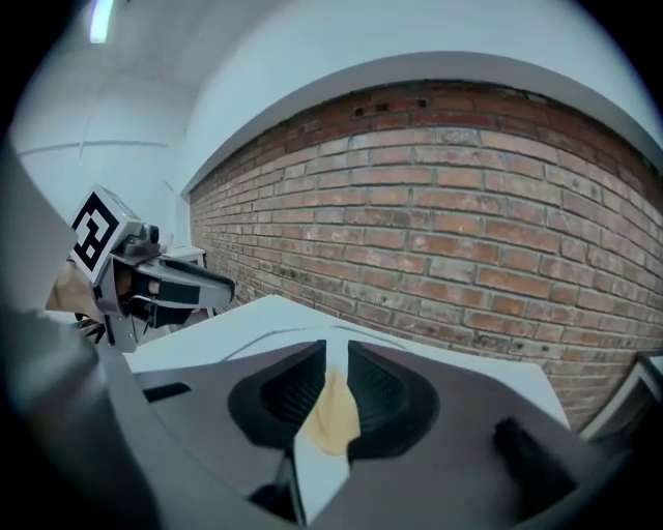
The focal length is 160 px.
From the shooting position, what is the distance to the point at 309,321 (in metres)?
0.398

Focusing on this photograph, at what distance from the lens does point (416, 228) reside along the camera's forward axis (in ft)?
1.221

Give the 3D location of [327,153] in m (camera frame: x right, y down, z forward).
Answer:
(-0.021, -0.374, 0.464)

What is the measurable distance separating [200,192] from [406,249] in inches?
74.71

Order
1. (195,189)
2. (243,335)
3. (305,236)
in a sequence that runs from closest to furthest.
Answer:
1. (243,335)
2. (305,236)
3. (195,189)

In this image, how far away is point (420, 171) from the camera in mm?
340

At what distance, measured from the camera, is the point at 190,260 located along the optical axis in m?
1.184

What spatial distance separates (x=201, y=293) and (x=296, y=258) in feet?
1.591

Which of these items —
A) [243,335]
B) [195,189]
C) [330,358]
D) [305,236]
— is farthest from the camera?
[195,189]

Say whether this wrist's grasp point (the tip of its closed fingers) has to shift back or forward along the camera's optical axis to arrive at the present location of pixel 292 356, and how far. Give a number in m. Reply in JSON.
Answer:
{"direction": "back", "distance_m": 0.028}

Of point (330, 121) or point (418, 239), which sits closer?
point (418, 239)

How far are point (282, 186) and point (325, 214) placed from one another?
261 millimetres

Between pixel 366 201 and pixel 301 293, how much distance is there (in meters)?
0.425

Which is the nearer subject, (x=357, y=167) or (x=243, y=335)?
(x=243, y=335)

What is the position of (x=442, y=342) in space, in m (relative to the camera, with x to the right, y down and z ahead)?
(0.315, 0.226, 0.373)

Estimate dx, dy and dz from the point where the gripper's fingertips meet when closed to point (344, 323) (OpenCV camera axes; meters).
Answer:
(0.033, 0.101, 0.285)

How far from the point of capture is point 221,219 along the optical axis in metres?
0.972

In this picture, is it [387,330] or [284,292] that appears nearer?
[387,330]

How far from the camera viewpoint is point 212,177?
100.4 centimetres

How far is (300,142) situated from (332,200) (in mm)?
296

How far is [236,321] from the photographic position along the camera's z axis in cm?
36.3

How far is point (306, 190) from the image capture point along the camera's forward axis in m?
0.536

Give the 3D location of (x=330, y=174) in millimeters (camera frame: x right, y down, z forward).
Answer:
(-11, -296, 473)

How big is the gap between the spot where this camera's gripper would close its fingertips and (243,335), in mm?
319

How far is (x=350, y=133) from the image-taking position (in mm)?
411

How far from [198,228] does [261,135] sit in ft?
4.415

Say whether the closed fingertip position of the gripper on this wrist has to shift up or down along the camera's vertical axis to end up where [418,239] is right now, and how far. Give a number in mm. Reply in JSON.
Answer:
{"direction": "up", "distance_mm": 117}
